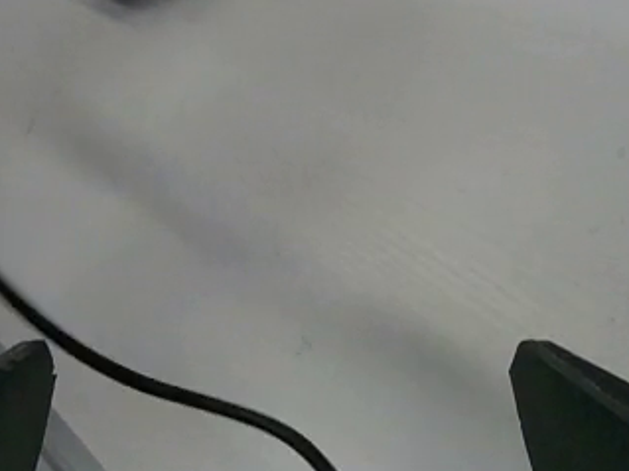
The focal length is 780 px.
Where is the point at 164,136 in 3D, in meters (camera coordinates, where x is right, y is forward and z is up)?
(-0.094, 0.482, 0.061)

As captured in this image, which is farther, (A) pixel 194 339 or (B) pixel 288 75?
(B) pixel 288 75

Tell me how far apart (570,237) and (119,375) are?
0.24 meters

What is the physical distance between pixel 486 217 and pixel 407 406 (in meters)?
0.09

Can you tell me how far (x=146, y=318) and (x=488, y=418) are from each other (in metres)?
0.20

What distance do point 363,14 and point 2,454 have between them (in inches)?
14.66

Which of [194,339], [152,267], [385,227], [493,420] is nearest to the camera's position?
[493,420]

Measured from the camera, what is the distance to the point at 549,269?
0.34 meters

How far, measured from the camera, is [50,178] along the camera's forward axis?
517mm

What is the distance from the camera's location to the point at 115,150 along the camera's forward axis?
0.50 m

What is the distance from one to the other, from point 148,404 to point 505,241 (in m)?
0.20

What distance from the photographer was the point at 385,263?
373 millimetres

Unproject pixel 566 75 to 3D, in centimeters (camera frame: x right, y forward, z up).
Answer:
(12.0, 37.1, 7.6)

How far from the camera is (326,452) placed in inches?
13.62

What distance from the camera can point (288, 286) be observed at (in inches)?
15.45

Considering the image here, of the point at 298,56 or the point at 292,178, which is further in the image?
the point at 298,56

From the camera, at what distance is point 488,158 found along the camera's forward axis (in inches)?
14.64

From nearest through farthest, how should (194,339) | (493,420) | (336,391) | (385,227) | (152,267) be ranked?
(493,420) → (336,391) → (385,227) → (194,339) → (152,267)

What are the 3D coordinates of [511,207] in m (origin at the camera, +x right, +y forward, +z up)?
(0.089, 0.355, 0.012)

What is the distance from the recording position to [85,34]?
56.9 cm

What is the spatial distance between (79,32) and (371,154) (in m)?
0.29

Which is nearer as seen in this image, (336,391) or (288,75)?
(336,391)

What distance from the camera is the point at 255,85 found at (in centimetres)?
46.5
